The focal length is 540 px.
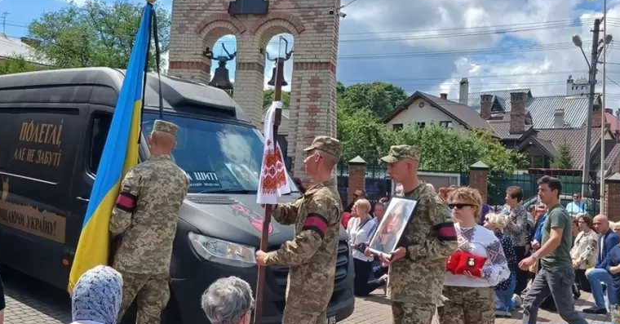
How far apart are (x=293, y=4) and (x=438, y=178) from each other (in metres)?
6.73

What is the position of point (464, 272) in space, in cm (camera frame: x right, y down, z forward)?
(119, 86, 423)

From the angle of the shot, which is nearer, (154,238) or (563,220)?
(154,238)

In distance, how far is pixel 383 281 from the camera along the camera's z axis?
27.9ft

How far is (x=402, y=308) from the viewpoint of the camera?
3.85m

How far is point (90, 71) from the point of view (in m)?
5.58

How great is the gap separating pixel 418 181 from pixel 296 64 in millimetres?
7365

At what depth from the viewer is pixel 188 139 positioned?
520 centimetres

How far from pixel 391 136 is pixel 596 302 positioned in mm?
26591

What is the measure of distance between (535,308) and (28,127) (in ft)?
19.2

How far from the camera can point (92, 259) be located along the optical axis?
4.06 m

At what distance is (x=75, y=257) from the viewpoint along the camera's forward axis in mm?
4113

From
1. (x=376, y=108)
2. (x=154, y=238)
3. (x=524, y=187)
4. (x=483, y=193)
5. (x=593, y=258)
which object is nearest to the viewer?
(x=154, y=238)

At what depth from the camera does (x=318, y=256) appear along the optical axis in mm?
3688

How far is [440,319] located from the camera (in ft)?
14.2

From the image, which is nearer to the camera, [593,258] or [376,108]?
[593,258]

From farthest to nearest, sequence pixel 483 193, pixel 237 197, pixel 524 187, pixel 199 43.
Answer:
pixel 524 187 → pixel 483 193 → pixel 199 43 → pixel 237 197

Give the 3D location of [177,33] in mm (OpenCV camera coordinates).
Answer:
(-2876, -2779, 11708)

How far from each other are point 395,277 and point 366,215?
4942 millimetres

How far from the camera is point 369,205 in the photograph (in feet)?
29.4

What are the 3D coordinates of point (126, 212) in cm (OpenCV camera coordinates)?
(-133, 36, 391)

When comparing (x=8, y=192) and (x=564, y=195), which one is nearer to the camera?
(x=8, y=192)

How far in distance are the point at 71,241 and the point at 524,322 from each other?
4.56 metres
